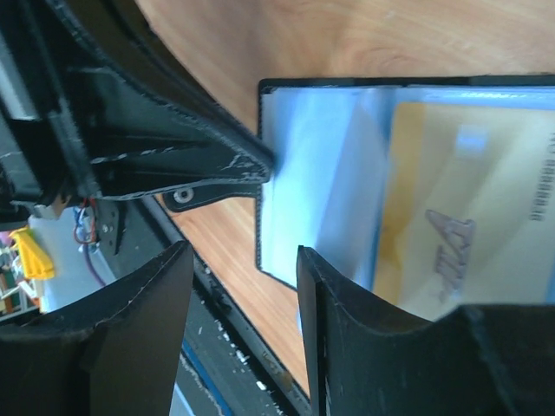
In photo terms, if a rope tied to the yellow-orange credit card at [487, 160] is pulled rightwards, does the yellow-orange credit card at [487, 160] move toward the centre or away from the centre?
away from the centre

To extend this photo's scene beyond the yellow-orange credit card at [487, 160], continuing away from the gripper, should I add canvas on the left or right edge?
right

